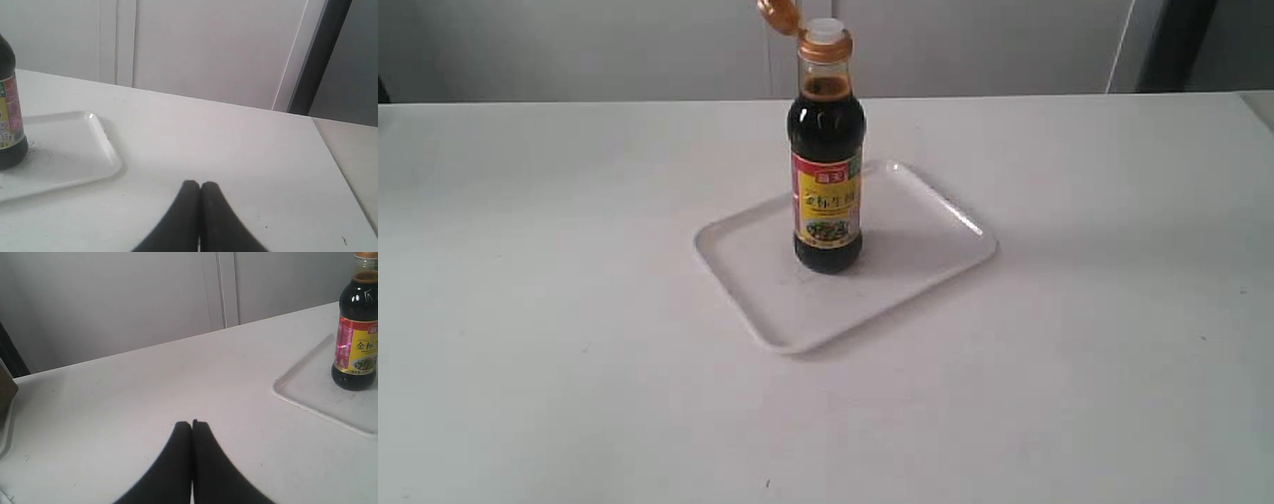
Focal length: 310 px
The bottle at (x=9, y=119) has a depth from the camera of 40.5 centimeters.
The approach-axis offset between the TCP and the tray at (x=69, y=151) is 34.4 centimeters.
The left/right gap between the gripper fingers and the tray at (x=69, y=151) measures 20.0 centimeters to the left.
Horizontally, the bottle at (x=9, y=119) is offset from the gripper to the left.
